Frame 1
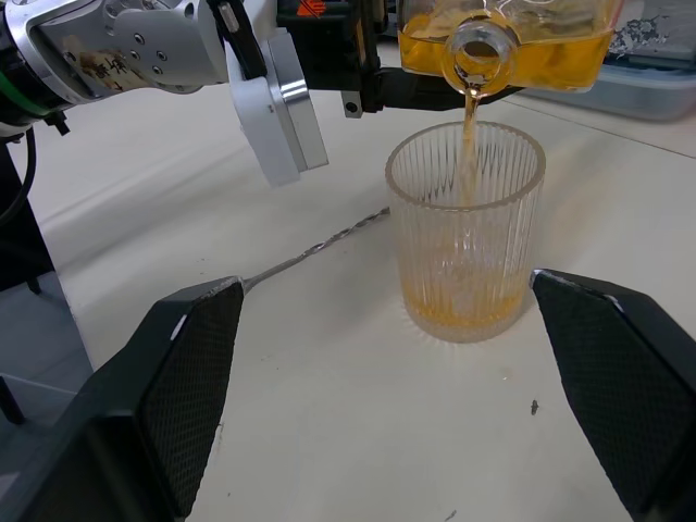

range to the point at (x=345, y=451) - 0.20 metres
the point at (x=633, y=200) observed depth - 0.28 metres
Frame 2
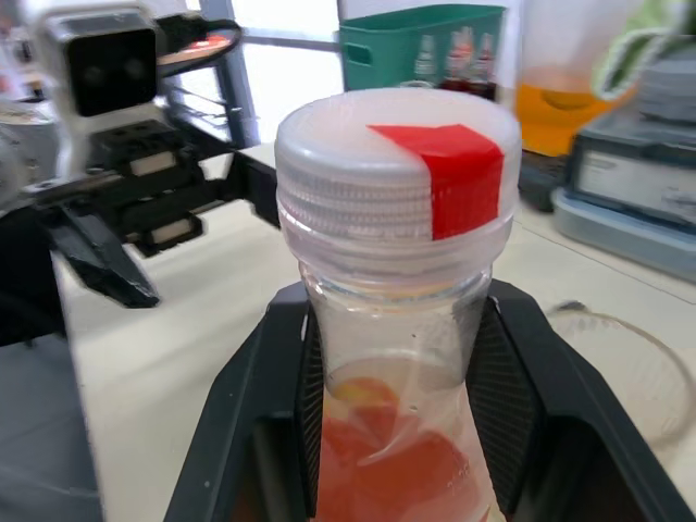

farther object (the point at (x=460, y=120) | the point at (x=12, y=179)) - the point at (x=12, y=179)
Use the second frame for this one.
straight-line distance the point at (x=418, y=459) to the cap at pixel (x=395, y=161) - 0.07 metres
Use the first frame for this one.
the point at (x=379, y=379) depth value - 0.22 metres
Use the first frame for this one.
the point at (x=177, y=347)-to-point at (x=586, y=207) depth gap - 0.21 metres
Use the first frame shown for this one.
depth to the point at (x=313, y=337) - 0.25 metres
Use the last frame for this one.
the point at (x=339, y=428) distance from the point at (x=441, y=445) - 0.02 metres
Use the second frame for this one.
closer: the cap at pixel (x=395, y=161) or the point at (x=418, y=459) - the cap at pixel (x=395, y=161)
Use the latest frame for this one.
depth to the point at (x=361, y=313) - 0.07 metres
